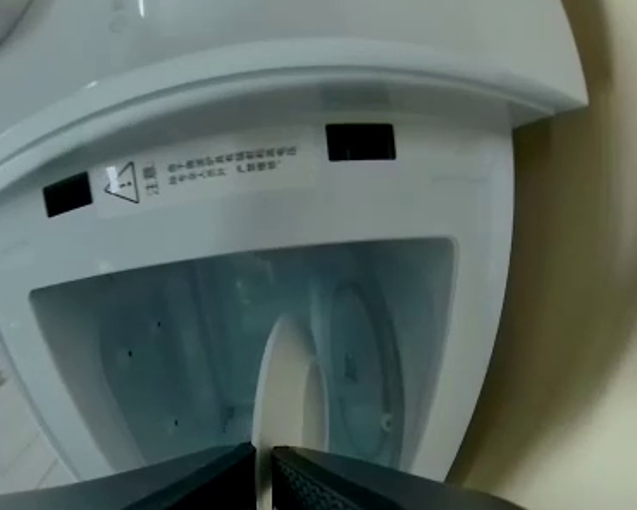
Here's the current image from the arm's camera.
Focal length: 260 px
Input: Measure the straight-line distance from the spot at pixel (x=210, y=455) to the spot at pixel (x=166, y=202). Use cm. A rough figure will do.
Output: 9
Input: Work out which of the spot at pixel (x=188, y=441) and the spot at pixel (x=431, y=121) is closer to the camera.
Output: spot at pixel (x=431, y=121)
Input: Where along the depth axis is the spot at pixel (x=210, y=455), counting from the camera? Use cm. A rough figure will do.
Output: 7
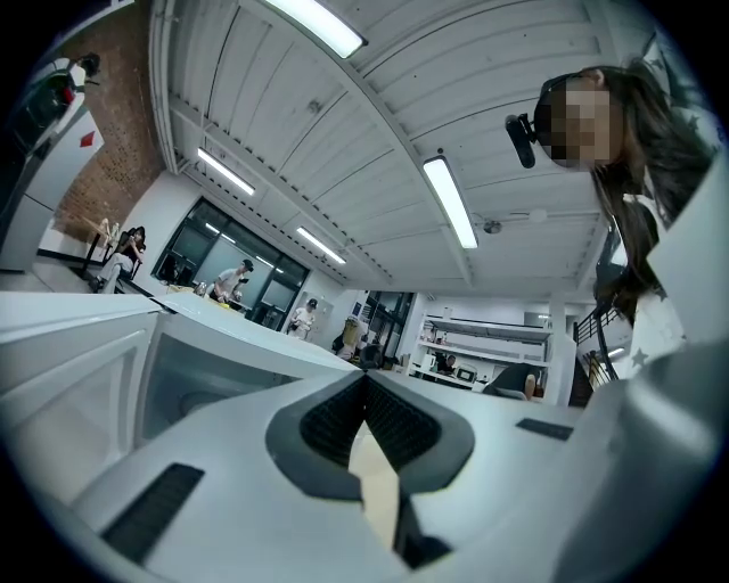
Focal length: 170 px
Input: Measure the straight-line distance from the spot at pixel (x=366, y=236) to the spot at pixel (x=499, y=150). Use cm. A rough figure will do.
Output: 231
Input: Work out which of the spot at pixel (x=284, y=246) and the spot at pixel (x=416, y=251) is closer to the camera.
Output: spot at pixel (x=416, y=251)
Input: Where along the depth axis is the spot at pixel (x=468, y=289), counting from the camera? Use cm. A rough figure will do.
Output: 318
